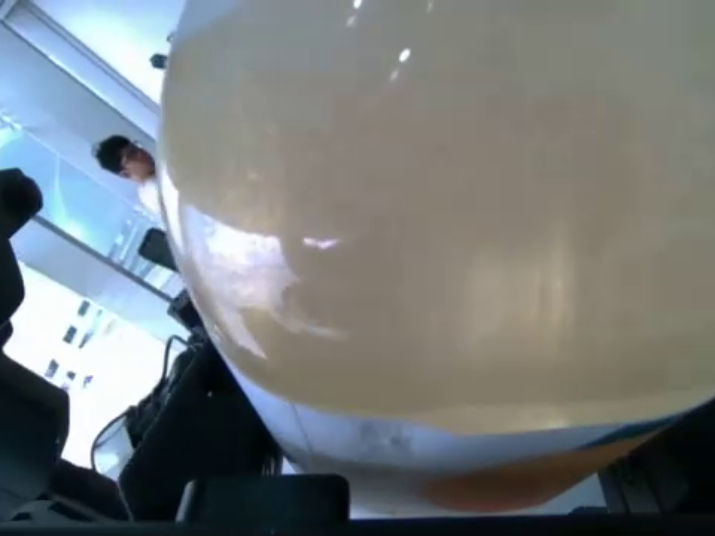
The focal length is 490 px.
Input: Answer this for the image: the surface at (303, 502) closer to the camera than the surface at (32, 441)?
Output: Yes.
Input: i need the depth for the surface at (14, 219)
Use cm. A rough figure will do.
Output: 25 cm.
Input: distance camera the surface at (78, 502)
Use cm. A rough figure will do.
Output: 30 cm.
